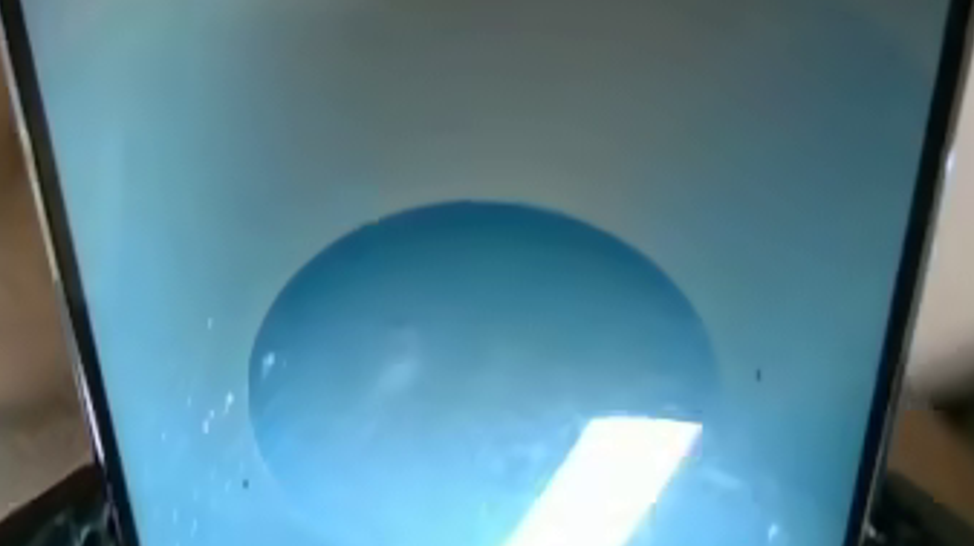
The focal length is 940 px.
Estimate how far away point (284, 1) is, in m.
0.070
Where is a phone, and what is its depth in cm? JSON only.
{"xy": [487, 108], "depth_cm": 7.3}
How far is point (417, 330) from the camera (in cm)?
8.0
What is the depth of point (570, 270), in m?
0.078
